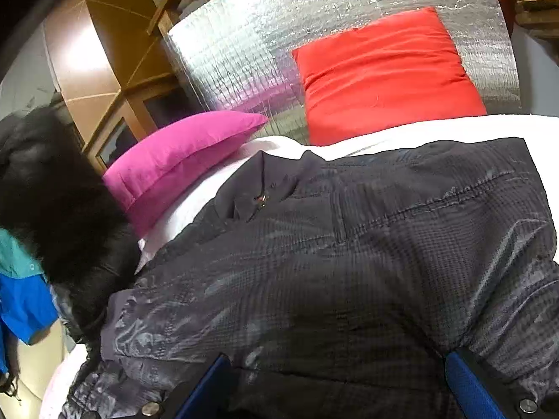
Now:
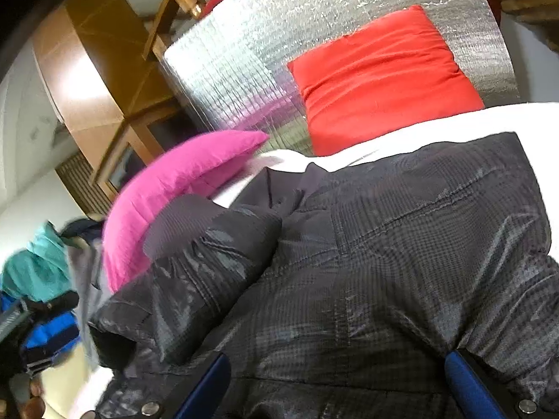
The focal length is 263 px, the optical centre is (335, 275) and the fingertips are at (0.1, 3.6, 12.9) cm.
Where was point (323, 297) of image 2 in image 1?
[321, 286]
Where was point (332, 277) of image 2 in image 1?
[330, 265]
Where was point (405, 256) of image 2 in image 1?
[409, 250]
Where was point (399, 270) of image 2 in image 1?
[402, 264]
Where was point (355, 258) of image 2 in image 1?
[354, 247]
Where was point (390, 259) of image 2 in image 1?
[392, 252]
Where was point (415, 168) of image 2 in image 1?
[420, 164]
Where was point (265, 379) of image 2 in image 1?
[256, 370]
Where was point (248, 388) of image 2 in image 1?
[237, 379]
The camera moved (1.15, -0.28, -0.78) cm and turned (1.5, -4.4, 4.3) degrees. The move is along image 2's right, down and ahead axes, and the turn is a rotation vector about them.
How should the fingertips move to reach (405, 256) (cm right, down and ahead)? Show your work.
Match in image 1: (409, 250)
Lens distortion: small
Corrected for the turn = (409, 250) rotated by (-1.5, 4.4, -4.3) degrees = (429, 250)
Shift in x = 429 − 405 = 24 px
Pixels from centre = 429 − 335 = 94 px
Depth = (focal length × move right − pixels from centre × move ahead) / shift = (263 × 1.15 − 94 × (-0.78)) / 24 = (302.45 − (-73.32)) / 24 = 375.77 / 24 = 15.7 cm
Right of the camera ≈ 4.3 cm
Down from the camera ≈ -1.2 cm
Offset = (right, down, depth) − fingertips = (4.3, -1.2, 15.7) − (0.1, 3.6, 12.9) = (4.2, -4.8, 2.8) cm
Between the fingers? no
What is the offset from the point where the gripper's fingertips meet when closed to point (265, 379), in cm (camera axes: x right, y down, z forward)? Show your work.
Match in image 1: (256, 370)
Lens distortion: small
Corrected for the turn = (256, 370) rotated by (-1.5, 4.4, -4.3) degrees = (284, 381)
Shift in x = 284 − 265 = 19 px
Pixels from centre = 284 − 335 = -51 px
Depth = (focal length × move right − pixels from centre × move ahead) / shift = (263 × 1.15 − (-51) × (-0.78)) / 19 = (302.45 − 39.78) / 19 = 262.67 / 19 = 13.8 cm
Right of the camera ≈ -4.0 cm
Down from the camera ≈ 5.9 cm
Offset = (right, down, depth) − fingertips = (-4.0, 5.9, 13.8) − (0.1, 3.6, 12.9) = (-4.1, 2.3, 0.9) cm
Between the fingers? no
